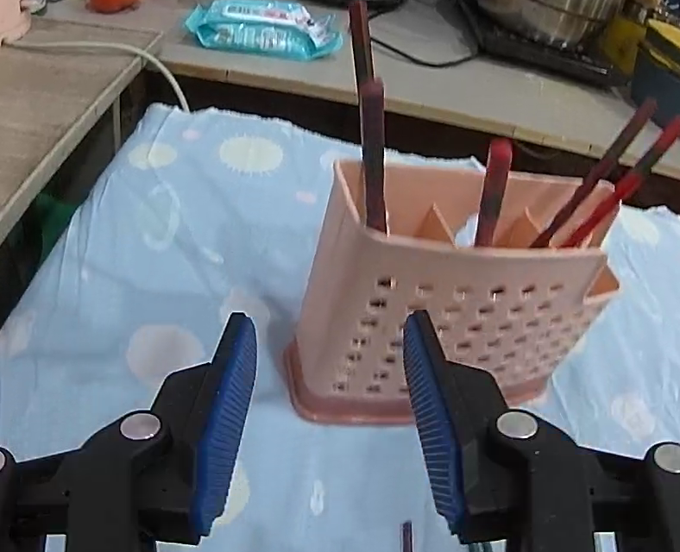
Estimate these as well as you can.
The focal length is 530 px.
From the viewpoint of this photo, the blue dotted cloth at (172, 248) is 0.38 m away.
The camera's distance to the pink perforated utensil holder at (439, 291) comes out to 0.24 m.
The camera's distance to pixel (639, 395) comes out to 0.37 m.
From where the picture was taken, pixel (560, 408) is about 0.35 m away.
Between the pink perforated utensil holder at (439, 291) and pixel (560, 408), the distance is 0.18 m.
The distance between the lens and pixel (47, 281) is 0.33 m.
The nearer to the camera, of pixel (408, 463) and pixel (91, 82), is pixel (408, 463).
